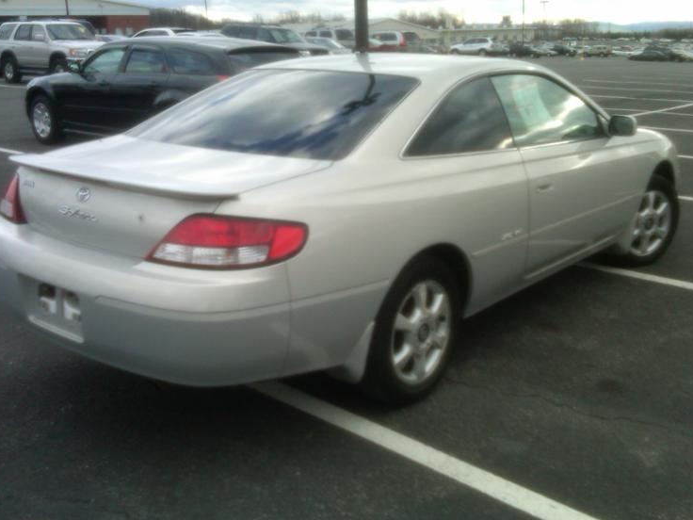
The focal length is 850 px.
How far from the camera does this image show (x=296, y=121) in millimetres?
3881

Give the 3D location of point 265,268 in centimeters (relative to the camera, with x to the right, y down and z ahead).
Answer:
(-29, 3, 302)

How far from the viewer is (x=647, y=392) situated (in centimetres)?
400

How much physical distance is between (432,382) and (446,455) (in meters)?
0.54

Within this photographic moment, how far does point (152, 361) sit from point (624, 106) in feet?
56.9

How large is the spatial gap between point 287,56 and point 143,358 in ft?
26.6

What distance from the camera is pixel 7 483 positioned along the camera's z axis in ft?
10.4

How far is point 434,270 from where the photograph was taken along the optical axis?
3.76m

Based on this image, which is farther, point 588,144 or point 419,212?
point 588,144

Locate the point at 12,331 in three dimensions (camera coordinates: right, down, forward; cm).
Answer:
(-185, 39, 470)

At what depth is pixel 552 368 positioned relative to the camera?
426 centimetres

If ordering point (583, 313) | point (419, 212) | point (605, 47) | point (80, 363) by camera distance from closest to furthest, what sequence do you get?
point (419, 212)
point (80, 363)
point (583, 313)
point (605, 47)

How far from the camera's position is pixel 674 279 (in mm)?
5748

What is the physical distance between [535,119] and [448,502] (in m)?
2.37

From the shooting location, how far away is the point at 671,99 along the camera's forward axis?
20658 millimetres

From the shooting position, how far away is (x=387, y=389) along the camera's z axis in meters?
3.63

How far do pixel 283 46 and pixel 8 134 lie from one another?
5160 millimetres

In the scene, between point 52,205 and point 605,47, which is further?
point 605,47

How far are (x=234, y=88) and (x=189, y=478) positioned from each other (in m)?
2.17

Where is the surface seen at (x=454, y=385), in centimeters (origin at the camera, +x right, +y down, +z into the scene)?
(51, 60, 406)

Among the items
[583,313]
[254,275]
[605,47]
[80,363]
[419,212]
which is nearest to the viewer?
[254,275]

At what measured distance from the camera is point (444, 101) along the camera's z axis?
159 inches

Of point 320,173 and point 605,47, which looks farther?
point 605,47
